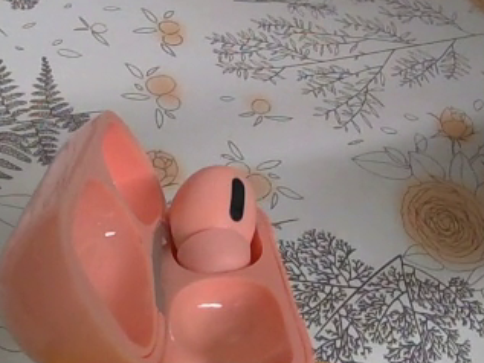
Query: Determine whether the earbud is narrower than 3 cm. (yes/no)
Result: Yes
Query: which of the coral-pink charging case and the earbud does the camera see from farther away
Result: The earbud
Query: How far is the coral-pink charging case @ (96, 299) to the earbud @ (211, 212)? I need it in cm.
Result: ~3.6 cm
